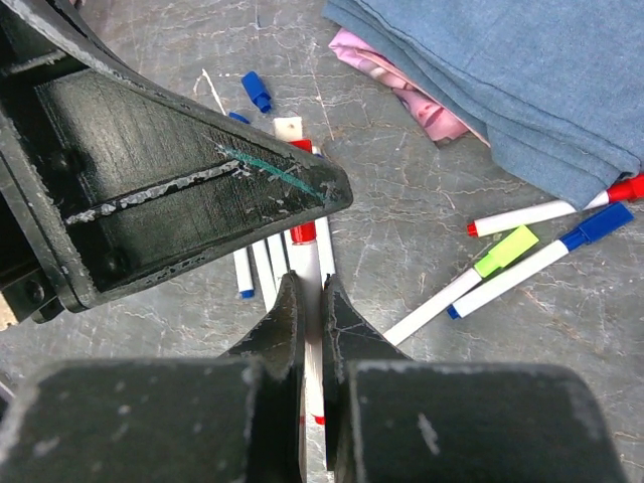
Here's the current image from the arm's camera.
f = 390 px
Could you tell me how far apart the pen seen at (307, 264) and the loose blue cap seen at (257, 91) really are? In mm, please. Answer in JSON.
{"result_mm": 205}
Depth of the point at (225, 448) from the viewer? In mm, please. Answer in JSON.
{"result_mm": 30}
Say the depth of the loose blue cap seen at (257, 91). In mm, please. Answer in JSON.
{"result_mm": 292}
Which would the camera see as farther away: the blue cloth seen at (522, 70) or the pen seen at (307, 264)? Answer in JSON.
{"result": "blue cloth"}
